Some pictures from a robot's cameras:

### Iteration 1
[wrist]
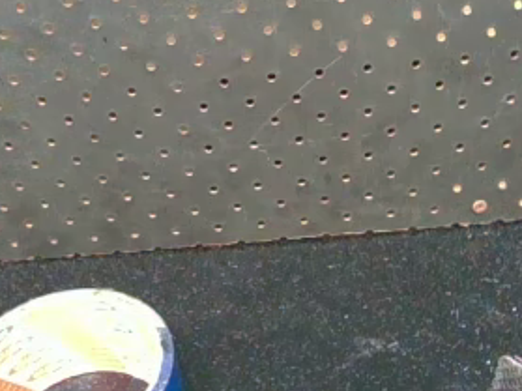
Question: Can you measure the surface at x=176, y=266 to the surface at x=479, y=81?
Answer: about 0.200 m


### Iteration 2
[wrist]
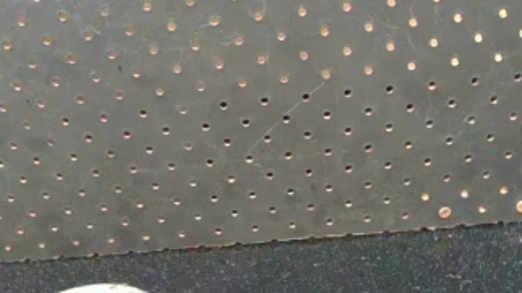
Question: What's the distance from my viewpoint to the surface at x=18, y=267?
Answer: about 0.367 m

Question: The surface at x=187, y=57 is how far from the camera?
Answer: about 0.329 m

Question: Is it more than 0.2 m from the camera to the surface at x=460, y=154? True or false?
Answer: true

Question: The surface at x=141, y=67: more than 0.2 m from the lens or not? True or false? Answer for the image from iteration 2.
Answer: true


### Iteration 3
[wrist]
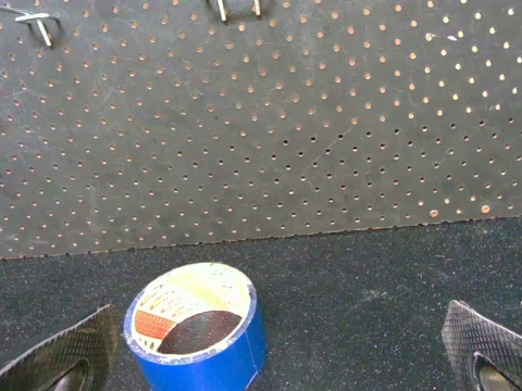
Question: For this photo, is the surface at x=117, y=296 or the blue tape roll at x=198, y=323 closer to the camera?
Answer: the blue tape roll at x=198, y=323

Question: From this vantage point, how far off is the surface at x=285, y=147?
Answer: about 0.340 m


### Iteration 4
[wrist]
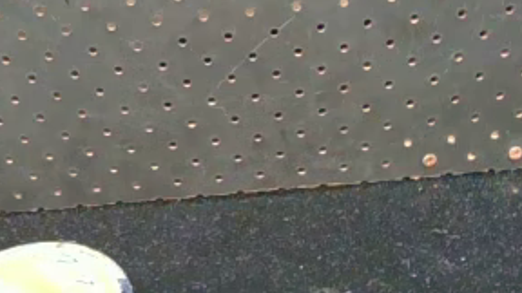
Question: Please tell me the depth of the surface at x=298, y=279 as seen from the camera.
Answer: about 0.317 m


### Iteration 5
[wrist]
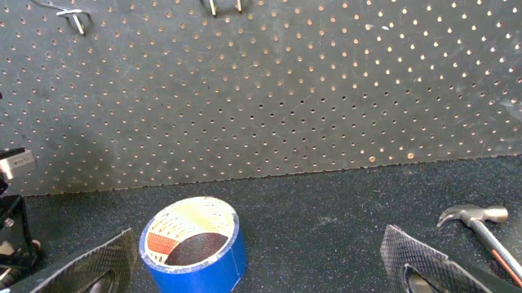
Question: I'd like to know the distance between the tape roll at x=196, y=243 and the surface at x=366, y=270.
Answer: about 0.173 m

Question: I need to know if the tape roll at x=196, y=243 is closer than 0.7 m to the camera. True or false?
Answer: true

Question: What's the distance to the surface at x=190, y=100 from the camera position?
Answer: about 0.338 m

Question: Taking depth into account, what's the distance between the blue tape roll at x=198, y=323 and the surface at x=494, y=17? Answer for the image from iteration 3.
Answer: about 0.347 m

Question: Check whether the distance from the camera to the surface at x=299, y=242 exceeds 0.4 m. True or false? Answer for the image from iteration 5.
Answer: false

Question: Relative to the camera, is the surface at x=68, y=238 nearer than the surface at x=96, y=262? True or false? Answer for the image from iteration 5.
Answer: false

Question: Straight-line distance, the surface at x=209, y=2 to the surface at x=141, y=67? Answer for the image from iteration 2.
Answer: about 0.057 m

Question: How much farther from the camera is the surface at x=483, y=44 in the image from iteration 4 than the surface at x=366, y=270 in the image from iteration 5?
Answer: 0.111 m

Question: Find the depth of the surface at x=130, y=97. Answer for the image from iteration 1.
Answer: about 0.338 m

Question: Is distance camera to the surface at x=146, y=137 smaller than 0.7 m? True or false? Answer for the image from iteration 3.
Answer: true

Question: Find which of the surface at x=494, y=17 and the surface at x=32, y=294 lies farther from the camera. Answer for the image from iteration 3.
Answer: the surface at x=32, y=294

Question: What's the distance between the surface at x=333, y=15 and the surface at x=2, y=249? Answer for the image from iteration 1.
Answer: about 0.247 m

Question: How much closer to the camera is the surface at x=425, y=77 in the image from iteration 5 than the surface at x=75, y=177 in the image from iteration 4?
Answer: 0.051 m

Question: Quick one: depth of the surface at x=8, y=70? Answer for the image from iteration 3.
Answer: about 0.335 m

